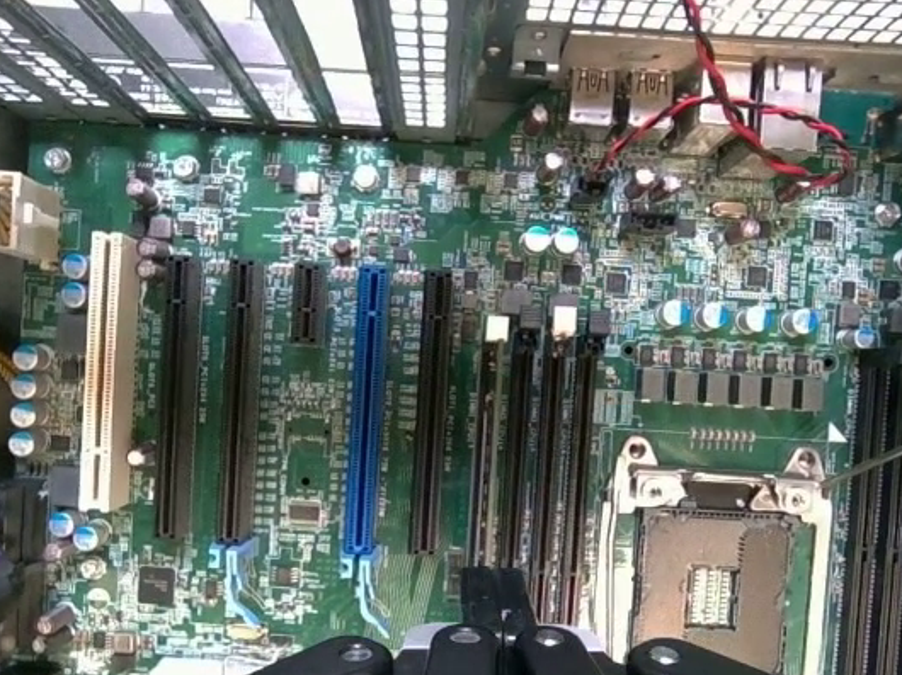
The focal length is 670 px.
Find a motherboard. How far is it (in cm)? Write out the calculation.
Location: (341, 373)
Edges: (14, 439), (861, 391)
Size in pixels = √((861 − 14)² + (439 − 391)²) = 848 px
Physical size ≈ 27.4 cm
Distance = focal length × physical size / size in pixels = 670 × 27.4 / 848 = 21.6 cm
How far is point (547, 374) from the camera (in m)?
0.21
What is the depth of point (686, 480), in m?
0.22
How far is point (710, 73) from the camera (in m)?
0.11
